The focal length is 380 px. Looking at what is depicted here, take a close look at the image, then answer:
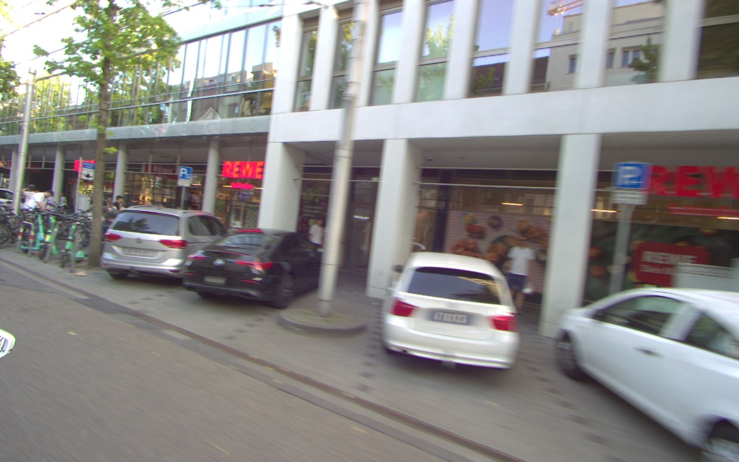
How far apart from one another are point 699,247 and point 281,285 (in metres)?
9.73

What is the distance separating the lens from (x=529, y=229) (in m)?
11.0

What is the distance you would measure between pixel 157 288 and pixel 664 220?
12.0m

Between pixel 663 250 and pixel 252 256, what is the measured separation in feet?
32.0

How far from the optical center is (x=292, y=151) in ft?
37.8

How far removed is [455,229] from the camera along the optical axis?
479 inches

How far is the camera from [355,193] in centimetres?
1456

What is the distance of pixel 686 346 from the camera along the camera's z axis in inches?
134

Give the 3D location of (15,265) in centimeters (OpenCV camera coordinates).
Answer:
(-831, 53, 887)

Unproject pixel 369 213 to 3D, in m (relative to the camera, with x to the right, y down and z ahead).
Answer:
(-0.06, -1.09, 15.39)

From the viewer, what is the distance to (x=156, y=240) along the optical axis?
305 inches

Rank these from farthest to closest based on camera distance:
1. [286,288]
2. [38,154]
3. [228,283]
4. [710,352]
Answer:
[38,154]
[286,288]
[228,283]
[710,352]

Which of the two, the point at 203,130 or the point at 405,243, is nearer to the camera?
the point at 405,243

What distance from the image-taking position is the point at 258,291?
647cm

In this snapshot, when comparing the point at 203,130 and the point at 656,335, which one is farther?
the point at 203,130

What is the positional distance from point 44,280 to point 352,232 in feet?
29.9

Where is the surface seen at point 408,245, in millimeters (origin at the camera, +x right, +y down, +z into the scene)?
(944, 103, 9734)

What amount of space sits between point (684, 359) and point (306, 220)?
13202 millimetres

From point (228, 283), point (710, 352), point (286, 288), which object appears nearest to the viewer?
point (710, 352)

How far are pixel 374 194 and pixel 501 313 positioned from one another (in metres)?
11.5

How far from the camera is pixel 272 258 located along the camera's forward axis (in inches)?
272

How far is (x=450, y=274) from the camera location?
4902mm

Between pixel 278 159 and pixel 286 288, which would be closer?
pixel 286 288
